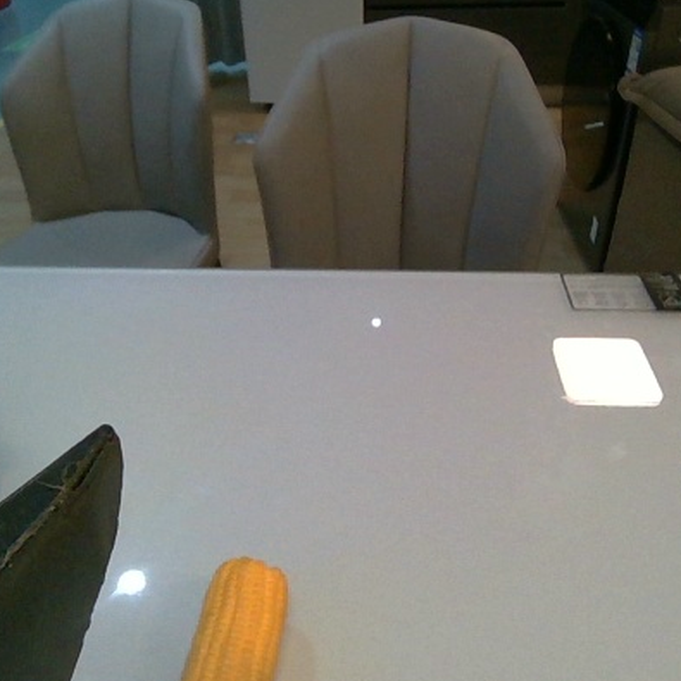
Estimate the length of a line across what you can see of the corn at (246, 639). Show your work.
Real size ~ 4.9 cm
Endpoints: (196, 628), (280, 647)
Apparent size = sqrt((280 - 196)**2 + (647 - 628)**2) = 86 px
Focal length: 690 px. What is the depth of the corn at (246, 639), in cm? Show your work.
Distance from the camera = focal length * real size / apparent size = 690 * 4.9 / 86 = 39.3 cm
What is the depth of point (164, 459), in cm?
57.6
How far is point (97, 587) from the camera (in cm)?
9.2
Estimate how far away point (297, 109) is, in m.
0.980
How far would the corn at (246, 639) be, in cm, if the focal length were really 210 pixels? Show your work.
Distance from the camera = focal length * real size / apparent size = 210 * 4.9 / 86 = 12.0 cm
